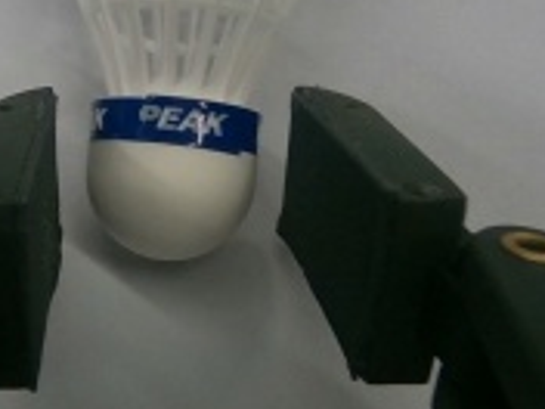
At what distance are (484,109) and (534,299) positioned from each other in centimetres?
6.5

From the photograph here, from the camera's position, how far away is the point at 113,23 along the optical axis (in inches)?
3.74

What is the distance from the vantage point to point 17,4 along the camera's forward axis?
12.0 centimetres

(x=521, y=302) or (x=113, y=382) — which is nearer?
(x=521, y=302)

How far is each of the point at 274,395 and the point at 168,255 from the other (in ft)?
0.095

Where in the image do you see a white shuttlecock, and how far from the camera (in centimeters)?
[174,193], 9.2 centimeters

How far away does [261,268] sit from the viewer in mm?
116

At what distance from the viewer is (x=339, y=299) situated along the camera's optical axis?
88 millimetres

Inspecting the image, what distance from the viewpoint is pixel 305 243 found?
0.318ft

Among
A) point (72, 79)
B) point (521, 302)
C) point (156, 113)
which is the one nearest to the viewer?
point (521, 302)

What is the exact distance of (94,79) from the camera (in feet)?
0.391

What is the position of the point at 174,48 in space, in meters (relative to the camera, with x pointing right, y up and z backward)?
(-0.014, 0.022, -0.095)

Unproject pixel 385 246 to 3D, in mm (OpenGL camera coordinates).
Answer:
(12, -4, -78)

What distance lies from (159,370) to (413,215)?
0.053 metres

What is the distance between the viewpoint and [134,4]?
94 mm

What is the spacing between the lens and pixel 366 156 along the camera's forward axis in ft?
0.273
